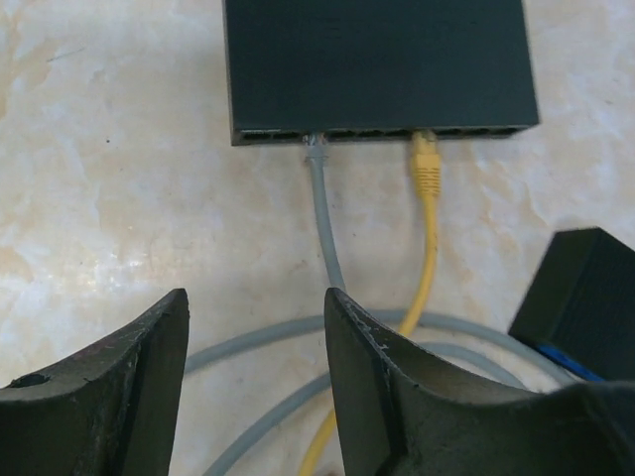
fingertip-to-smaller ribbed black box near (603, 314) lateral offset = right by 169 millimeters
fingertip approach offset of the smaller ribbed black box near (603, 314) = 26 millimeters
